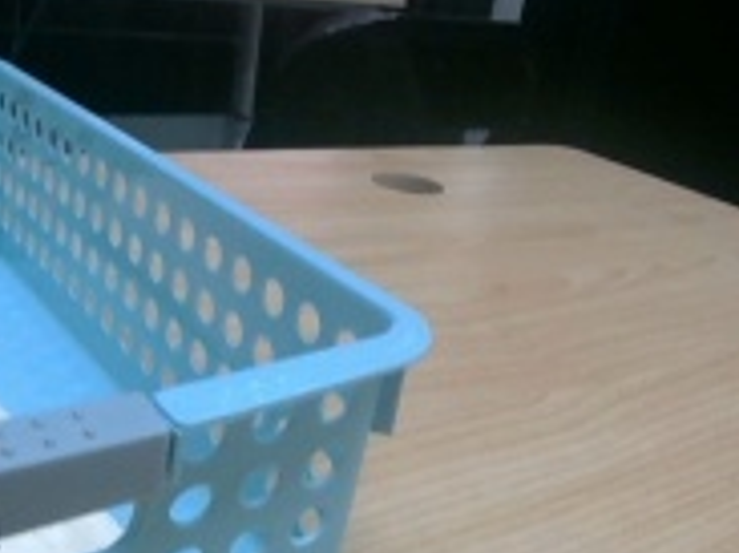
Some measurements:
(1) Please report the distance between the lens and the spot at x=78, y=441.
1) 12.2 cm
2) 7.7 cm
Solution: 1
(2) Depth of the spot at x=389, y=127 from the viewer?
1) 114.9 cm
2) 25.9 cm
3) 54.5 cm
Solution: 1
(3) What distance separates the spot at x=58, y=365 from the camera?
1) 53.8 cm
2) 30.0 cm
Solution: 2
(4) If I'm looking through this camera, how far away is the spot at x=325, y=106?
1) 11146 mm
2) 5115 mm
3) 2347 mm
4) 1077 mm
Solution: 4
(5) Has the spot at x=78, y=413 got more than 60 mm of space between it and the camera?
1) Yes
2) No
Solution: 1
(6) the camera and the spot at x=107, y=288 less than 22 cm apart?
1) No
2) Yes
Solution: 1
